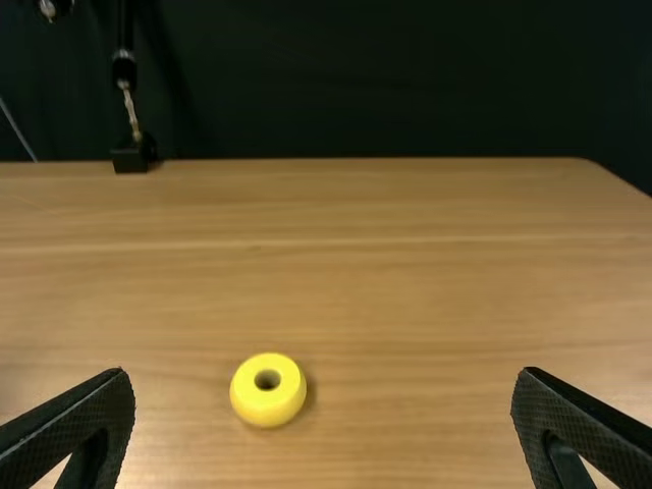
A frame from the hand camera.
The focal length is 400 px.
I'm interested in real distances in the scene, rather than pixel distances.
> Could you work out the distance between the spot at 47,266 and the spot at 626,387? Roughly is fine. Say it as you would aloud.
fifty centimetres
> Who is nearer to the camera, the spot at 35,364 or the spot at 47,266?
the spot at 35,364
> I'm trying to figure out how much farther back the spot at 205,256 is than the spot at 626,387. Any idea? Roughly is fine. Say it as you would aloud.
thirteen centimetres
